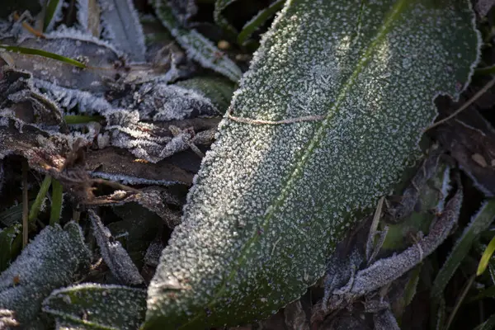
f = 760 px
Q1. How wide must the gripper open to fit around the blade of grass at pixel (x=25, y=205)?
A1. 2 mm

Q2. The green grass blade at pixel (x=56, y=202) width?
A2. 4 mm

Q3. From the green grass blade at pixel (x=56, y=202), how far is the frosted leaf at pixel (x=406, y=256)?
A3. 127 mm

